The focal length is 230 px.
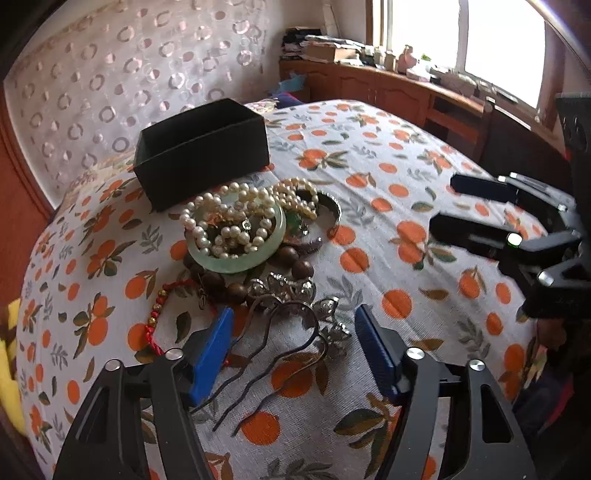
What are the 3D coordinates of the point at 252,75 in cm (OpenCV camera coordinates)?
(-39.1, -160.0, 158.2)

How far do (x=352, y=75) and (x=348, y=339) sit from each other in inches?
65.86

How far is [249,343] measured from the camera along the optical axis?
0.397ft

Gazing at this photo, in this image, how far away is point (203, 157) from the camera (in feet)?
0.587

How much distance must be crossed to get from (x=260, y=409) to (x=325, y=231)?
129 millimetres

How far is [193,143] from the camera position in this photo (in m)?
0.164

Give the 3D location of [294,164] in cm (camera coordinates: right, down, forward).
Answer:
(0.0, -9.2, 22.9)

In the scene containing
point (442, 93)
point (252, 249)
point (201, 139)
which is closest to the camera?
point (252, 249)

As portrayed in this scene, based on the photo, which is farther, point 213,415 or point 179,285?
point 179,285

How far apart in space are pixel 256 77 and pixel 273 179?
6.908 feet

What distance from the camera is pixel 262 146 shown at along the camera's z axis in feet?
0.666

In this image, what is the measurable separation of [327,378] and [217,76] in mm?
2186

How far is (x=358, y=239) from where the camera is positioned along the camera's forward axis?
16.4 centimetres

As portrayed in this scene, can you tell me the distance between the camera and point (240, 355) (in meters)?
0.117

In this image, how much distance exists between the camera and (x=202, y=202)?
0.152 metres

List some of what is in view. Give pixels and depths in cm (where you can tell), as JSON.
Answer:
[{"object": "black box", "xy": [201, 151], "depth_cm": 17.4}, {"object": "red bracelet", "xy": [153, 321]}, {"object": "metal cuff", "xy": [331, 214], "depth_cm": 17.8}, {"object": "green bangle", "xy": [236, 242]}, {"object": "pearl string", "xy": [222, 222]}]

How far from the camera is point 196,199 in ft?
0.499

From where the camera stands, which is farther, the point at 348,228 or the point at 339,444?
the point at 348,228
